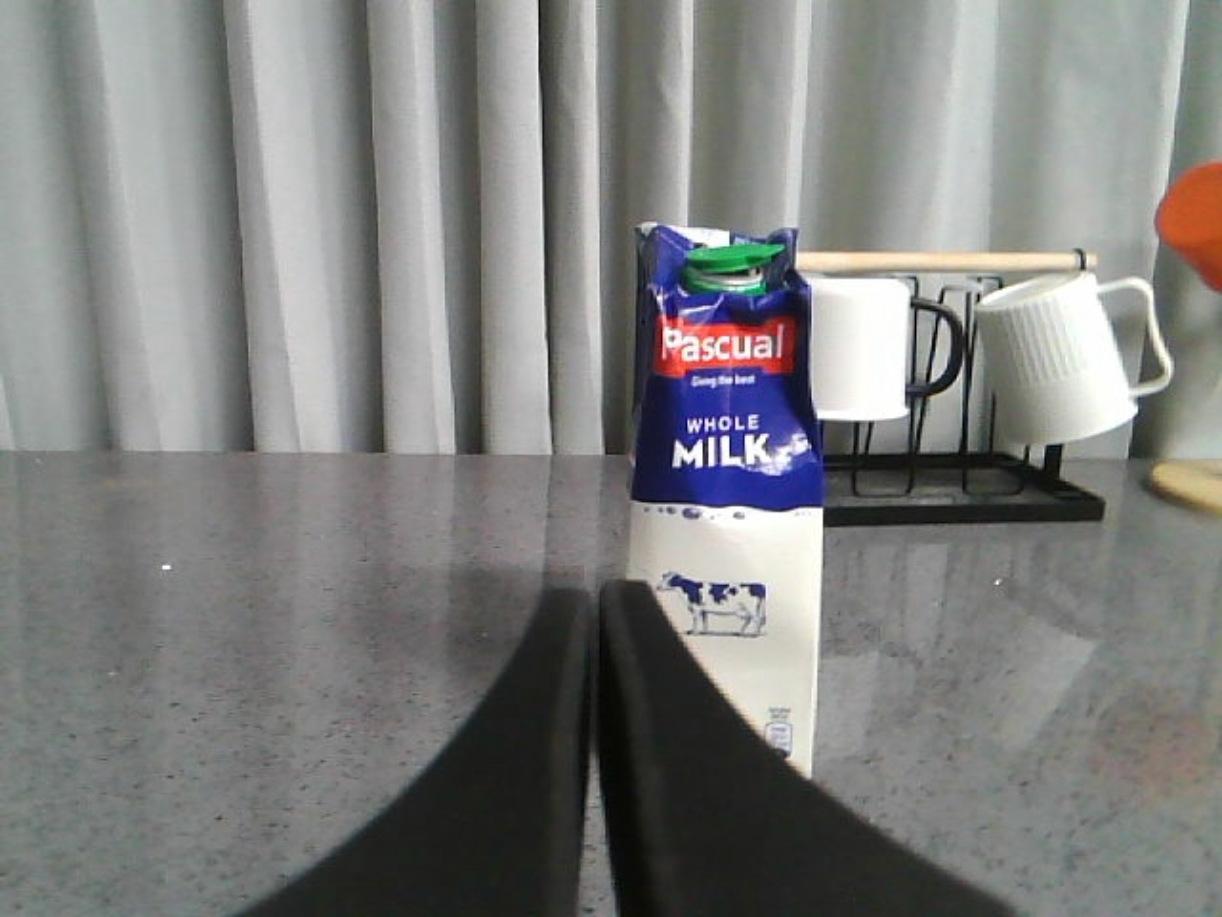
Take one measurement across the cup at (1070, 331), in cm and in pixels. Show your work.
Real size: about 10.7 cm
Edge pixels: (1058, 276), (1094, 434)
Apparent size = sqrt((1094 - 1058)^2 + (434 - 276)^2) = 162 px
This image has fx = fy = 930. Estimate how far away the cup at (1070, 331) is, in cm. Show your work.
Depth = focal length * real size / apparent size = 930 * 10.7 / 162 = 61.4 cm
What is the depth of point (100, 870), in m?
0.30
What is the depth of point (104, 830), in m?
0.32
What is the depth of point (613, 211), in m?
0.79
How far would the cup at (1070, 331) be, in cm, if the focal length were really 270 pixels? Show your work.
Depth = focal length * real size / apparent size = 270 * 10.7 / 162 = 17.8 cm
